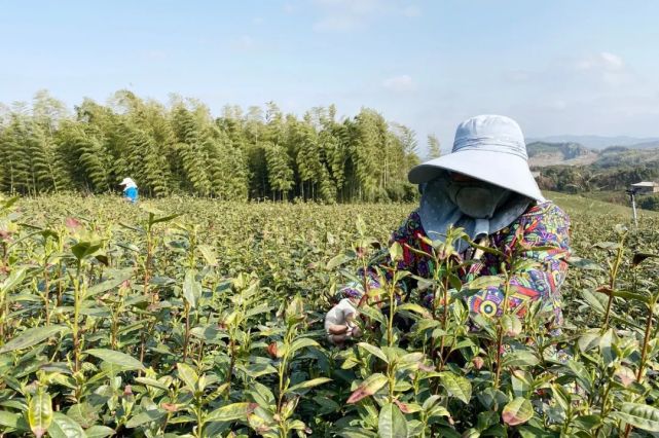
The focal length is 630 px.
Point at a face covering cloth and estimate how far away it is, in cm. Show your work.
Location: (467, 208)
Edge pixels: (418, 209), (527, 207)
Apparent size = √((527 - 418)² + (209 - 207)²) = 109 px
True size ≈ 29.6 cm
Distance from the camera = focal length · true size / apparent size = 630 · 29.6 / 109 = 171.1 cm
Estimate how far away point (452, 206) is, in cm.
175.9
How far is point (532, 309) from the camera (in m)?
1.223
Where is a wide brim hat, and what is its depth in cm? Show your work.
Location: (485, 156)
Edge pixels: (412, 168), (527, 158)
Apparent size = √((527 - 412)² + (168 - 158)²) = 115 px
True size ≈ 30.0 cm
Distance from the camera = focal length · true size / apparent size = 630 · 30.0 / 115 = 164.3 cm
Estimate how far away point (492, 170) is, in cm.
154.9
